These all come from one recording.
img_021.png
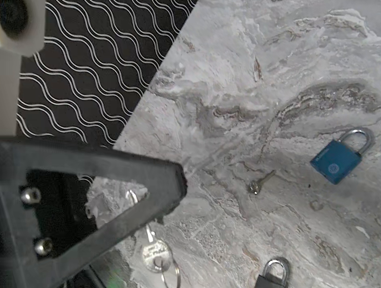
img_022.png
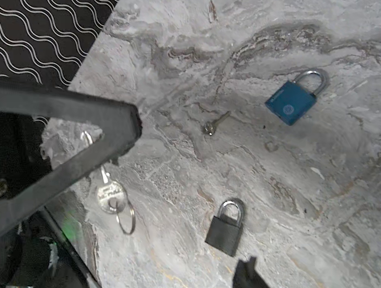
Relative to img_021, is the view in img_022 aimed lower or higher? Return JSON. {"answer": "lower"}
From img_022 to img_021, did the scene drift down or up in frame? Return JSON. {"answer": "down"}
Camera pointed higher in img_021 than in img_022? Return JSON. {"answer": "yes"}
